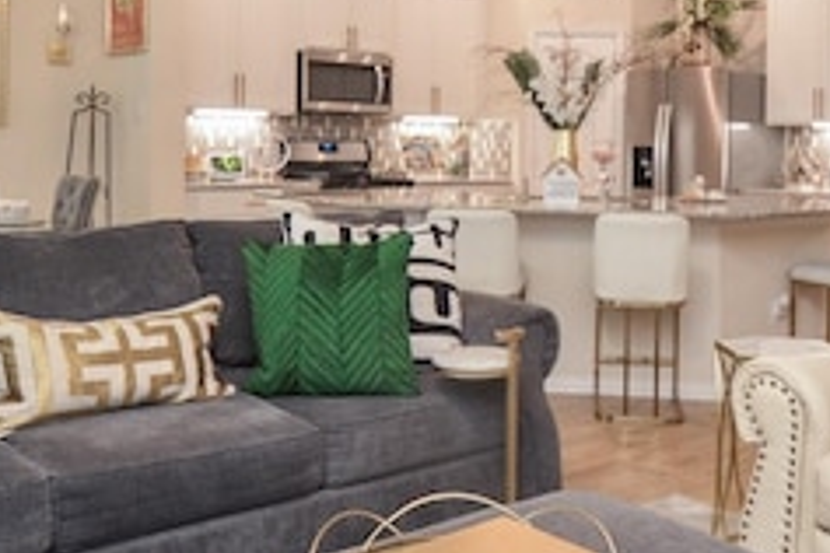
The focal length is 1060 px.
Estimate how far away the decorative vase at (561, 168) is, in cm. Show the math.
Opposite edges: (566, 128), (561, 208)
Actual span ~ 36.7 cm
Span in the image = sqrt((566 - 561)**2 + (208 - 128)**2) = 80 px
Distance = focal length * actual span / span in the image = 1060 * 36.7 / 80 = 486.3 cm
